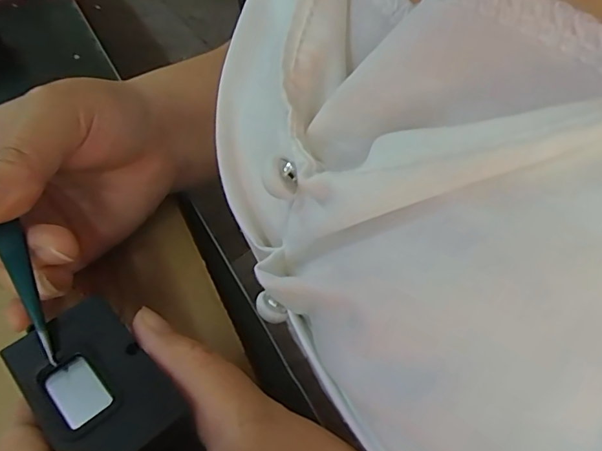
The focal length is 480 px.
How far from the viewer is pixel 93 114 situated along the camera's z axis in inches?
7.00

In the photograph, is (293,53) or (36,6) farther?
(36,6)

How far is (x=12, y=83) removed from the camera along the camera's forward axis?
41.4 centimetres

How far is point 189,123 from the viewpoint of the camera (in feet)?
0.76

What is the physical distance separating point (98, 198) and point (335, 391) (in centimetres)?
13.7

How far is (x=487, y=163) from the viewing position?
7.8cm

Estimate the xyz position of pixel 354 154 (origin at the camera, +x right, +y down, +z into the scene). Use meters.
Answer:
(0.013, -0.017, 0.116)

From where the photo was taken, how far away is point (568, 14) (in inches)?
2.91

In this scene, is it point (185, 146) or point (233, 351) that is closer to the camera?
point (233, 351)

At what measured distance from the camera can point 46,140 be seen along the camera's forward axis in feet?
0.53

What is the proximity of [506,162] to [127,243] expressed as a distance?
0.624 ft

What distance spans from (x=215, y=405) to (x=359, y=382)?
0.124 ft

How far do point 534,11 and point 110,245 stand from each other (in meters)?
0.19

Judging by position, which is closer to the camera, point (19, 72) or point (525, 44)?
point (525, 44)

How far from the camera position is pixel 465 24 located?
89mm

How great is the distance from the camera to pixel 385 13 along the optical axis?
0.13m

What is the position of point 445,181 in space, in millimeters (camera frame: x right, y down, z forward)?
(25, -7, 83)

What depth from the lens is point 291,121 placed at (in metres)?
0.12

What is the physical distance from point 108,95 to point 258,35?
0.244 feet

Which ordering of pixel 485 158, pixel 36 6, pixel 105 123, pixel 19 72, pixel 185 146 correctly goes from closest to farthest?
pixel 485 158 → pixel 105 123 → pixel 185 146 → pixel 19 72 → pixel 36 6

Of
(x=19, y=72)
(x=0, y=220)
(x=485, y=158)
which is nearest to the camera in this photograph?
(x=485, y=158)

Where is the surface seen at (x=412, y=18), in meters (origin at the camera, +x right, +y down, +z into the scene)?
(0.022, -0.041, 0.096)

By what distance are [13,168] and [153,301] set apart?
0.270ft
